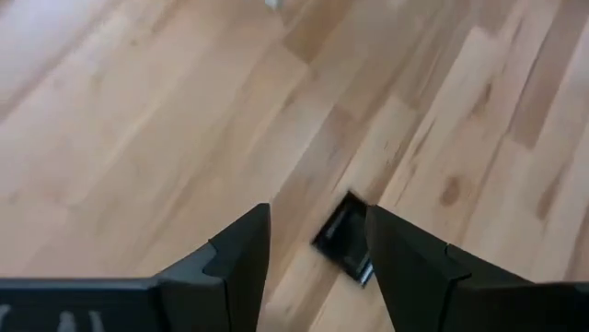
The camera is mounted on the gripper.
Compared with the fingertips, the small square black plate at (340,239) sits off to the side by 0.030 m to the right.
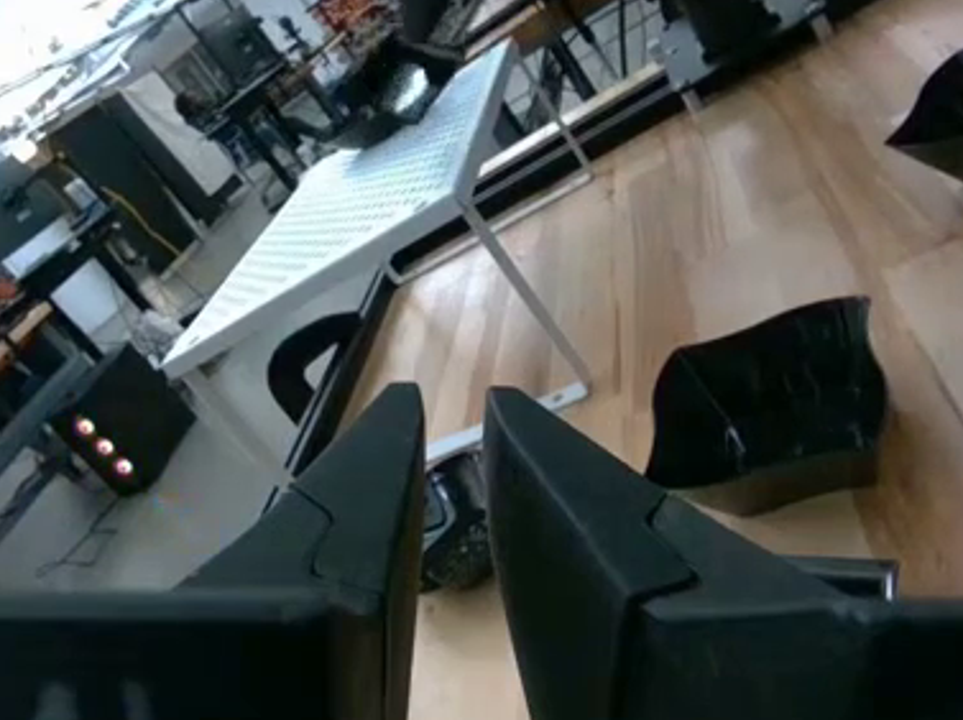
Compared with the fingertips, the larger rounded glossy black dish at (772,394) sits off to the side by 0.150 m to the right.
